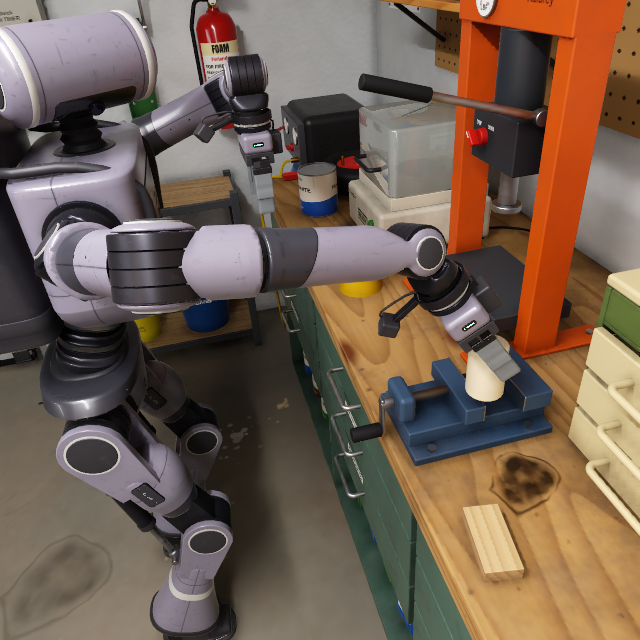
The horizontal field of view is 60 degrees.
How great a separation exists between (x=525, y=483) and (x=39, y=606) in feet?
4.883

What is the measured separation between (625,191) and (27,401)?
7.570ft

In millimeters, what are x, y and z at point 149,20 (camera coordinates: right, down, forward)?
(-630, -1107, 2053)

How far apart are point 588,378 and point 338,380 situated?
59.2cm

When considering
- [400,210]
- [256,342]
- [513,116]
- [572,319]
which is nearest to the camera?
[513,116]

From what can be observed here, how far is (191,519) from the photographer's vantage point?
3.959 feet

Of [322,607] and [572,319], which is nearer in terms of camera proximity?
[572,319]

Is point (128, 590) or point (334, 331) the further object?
point (128, 590)

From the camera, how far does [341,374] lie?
3.852 ft

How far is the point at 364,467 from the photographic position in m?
1.125

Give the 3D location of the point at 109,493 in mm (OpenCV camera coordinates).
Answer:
(-412, 339, 1087)

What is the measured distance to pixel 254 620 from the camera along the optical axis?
1.505 metres

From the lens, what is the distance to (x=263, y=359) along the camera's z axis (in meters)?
2.477

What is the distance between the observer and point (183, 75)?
217.6 cm

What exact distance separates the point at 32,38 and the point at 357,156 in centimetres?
76.7

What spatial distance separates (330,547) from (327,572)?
8.1 cm

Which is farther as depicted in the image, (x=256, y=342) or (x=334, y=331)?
(x=256, y=342)

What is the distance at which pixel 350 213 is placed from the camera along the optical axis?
58.76 inches

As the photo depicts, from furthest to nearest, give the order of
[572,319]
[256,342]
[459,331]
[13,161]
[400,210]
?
[256,342]
[400,210]
[572,319]
[13,161]
[459,331]

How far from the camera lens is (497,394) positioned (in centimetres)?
75.1

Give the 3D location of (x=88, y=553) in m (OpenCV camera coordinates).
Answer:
(-0.715, 0.721, 1.716)

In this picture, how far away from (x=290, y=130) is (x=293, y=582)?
1.540m

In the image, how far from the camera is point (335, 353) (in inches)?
47.05
